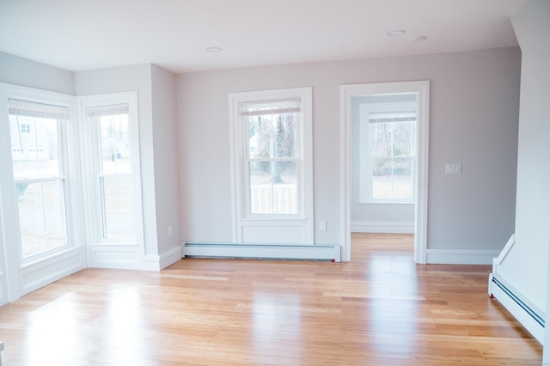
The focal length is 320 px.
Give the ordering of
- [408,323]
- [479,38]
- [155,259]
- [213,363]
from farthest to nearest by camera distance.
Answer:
[155,259] → [479,38] → [408,323] → [213,363]

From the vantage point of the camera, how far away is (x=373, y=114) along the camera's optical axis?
5.68m

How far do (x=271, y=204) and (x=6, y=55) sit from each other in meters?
3.27

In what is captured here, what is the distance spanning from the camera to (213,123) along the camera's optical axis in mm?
4324

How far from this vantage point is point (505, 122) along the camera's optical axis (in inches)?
146

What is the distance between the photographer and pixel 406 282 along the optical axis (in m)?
3.43

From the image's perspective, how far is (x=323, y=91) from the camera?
4.04 meters

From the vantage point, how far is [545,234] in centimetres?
230

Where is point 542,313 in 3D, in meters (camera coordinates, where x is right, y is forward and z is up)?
(1.86, 2.25, -0.91)

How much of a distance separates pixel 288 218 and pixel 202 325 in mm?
1914

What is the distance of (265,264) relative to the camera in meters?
4.14

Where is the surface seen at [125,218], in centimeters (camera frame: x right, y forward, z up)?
(-188, 409, -45)

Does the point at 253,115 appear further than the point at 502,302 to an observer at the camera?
Yes

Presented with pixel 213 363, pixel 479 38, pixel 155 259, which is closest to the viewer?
pixel 213 363

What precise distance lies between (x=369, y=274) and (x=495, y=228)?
1609 mm

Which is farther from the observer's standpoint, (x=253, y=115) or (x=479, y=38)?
(x=253, y=115)

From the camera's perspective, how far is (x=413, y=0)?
7.95ft

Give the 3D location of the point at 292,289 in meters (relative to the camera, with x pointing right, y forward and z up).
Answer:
(0.18, 3.29, -1.09)

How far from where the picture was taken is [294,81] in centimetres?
408

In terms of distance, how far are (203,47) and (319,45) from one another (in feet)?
4.00

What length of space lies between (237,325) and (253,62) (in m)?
2.94

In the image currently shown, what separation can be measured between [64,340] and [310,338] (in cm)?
187

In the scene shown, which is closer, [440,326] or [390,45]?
[440,326]
